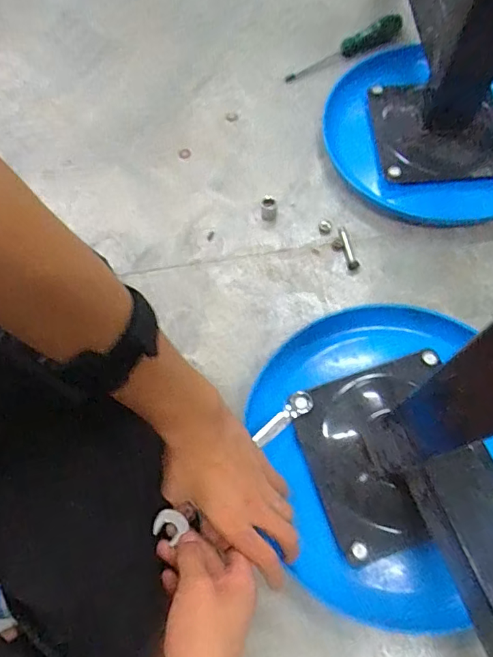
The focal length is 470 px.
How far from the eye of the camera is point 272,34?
71.8 cm

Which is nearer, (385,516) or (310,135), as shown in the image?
(385,516)

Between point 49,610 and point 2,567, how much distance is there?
1.91 inches

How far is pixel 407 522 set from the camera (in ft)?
1.336

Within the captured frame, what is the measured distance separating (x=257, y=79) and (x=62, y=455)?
0.587 metres

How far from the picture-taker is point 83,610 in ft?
1.181

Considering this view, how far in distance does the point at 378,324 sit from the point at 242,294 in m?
0.157

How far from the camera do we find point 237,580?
1.072ft

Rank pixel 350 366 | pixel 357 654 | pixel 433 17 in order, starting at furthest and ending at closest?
pixel 433 17, pixel 350 366, pixel 357 654

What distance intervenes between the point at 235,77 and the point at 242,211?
238mm

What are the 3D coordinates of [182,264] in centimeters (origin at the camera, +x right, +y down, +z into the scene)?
(-7.7, -7.8, 56.6)

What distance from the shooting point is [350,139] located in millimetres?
616

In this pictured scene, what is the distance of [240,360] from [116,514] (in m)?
0.201

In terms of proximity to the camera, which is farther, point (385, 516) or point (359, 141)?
point (359, 141)

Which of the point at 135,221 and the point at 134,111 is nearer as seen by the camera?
the point at 135,221

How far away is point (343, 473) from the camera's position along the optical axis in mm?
434

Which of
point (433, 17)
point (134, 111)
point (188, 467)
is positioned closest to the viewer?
point (188, 467)

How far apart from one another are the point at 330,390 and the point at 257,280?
0.167 meters

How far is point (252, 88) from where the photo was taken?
0.679 metres

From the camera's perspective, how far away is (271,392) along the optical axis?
1.564 ft

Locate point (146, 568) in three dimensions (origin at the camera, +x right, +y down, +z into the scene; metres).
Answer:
(-0.081, 0.194, 0.377)

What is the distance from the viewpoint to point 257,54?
2.342ft

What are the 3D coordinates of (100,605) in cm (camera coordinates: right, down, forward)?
(-11.4, 21.6, 36.3)
